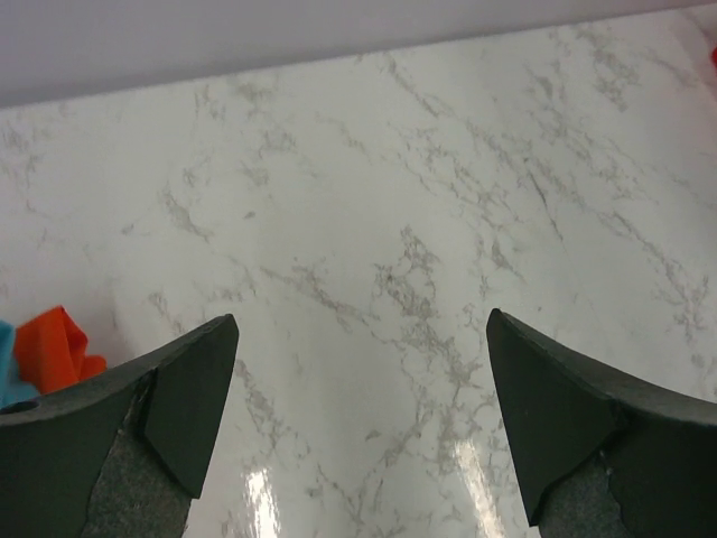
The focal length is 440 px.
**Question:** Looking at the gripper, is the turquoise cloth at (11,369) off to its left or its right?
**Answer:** left

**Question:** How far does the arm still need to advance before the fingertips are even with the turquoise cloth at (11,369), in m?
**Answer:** 0.045 meters

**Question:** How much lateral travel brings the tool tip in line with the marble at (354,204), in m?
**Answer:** left by 0.008 meters

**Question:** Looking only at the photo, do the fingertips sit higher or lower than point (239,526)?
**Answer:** higher

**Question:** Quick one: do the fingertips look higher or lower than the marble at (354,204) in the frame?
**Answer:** lower

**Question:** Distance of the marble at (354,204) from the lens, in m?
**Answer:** 0.434 meters

